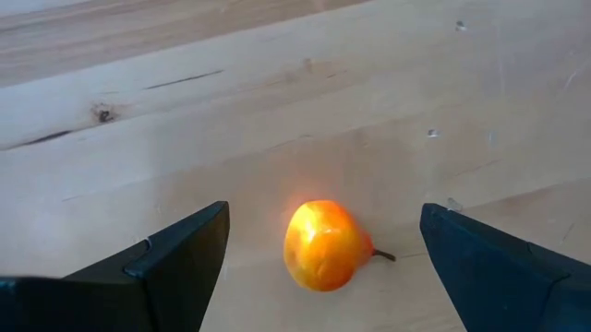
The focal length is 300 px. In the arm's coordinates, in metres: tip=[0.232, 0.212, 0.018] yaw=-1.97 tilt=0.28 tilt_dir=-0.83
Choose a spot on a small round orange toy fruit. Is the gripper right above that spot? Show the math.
Small round orange toy fruit: pixel (329, 249)
Where the gripper would land: (325, 220)
Gap right in the picture ≈ -0.001 m
Gap up in the picture ≈ -0.005 m
Picture right, in the arm's axes = (cos(yaw), sin(yaw)) = (cos(-1.97), sin(-1.97)) = (-0.389, -0.921)
Picture up, in the arm's axes = (-sin(yaw), cos(yaw)) = (0.921, -0.389)
Move = gap right × picture right + gap up × picture up = -0.001 × (-0.389, -0.921) + (-0.005) × (0.921, -0.389) = (-0.004, 0.003) m
Target = tip + move = (0.232, 0.212) + (-0.004, 0.003) = (0.228, 0.215) m
Distance to move = √((-0.004)² + 0.003²) = 0.005 m
Lined up (within 0.02 m)? 0.005 < 0.02, so yes
